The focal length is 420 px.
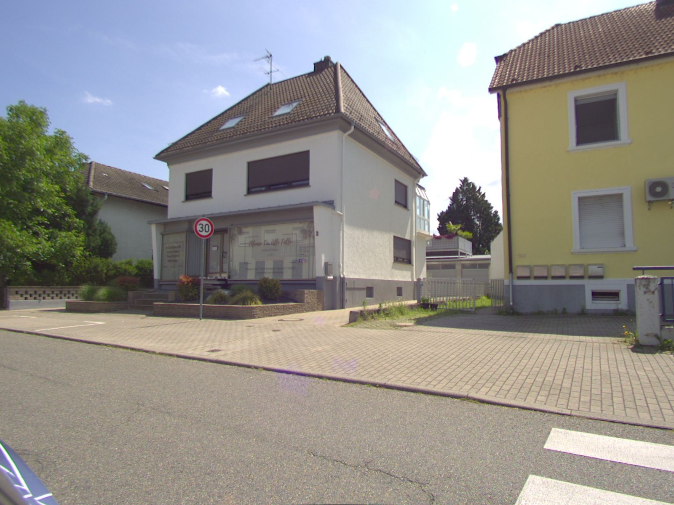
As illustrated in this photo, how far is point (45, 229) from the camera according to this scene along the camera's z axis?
2258 cm

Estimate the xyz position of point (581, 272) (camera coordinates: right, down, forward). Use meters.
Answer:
(7.12, 0.58, 12.16)

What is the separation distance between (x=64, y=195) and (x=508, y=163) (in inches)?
922

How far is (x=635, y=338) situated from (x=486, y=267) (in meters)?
29.6

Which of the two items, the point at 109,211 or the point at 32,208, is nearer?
the point at 32,208

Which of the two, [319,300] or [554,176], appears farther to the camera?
[319,300]

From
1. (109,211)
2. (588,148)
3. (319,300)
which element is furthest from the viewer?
(109,211)

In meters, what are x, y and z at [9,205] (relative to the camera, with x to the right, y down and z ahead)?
(-15.36, -2.14, 19.95)

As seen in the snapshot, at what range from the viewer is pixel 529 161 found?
43.1ft

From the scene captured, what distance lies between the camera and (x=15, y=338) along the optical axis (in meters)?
9.69

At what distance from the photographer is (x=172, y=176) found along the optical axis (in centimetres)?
2166

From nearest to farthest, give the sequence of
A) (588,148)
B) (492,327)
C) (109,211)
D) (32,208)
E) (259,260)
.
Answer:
1. (492,327)
2. (588,148)
3. (259,260)
4. (32,208)
5. (109,211)

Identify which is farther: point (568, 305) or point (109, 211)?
point (109, 211)

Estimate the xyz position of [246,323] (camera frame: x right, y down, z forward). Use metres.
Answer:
(-2.43, 1.86, 11.33)

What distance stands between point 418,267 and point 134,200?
1800 centimetres

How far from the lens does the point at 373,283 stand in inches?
742

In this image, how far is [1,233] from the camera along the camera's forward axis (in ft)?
58.9

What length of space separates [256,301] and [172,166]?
12.1 m

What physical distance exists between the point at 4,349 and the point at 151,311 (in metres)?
7.17

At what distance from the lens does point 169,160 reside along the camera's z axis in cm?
2157

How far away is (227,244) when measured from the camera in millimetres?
19577

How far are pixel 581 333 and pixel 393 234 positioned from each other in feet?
43.7

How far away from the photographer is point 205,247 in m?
20.1
